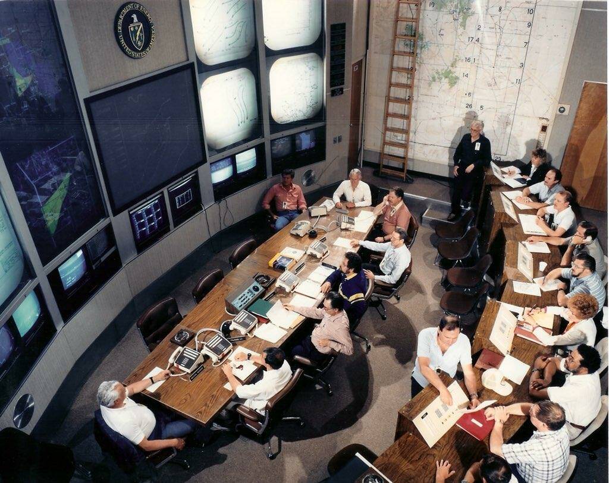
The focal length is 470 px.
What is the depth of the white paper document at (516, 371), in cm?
398.2
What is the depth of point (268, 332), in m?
4.527
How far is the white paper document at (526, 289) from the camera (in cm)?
486.7
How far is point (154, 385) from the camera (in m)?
4.074
